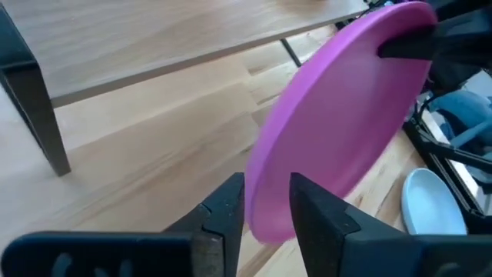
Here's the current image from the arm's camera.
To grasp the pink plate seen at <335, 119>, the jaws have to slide right.
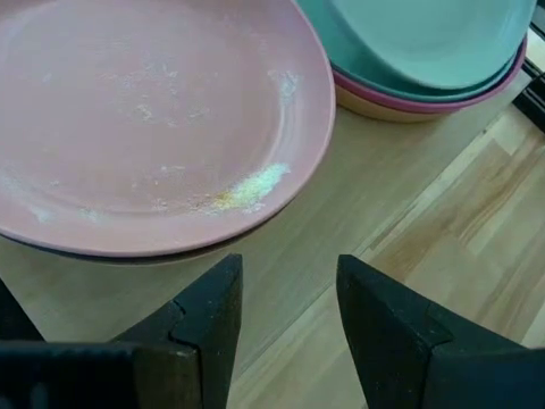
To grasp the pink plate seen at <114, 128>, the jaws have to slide left.
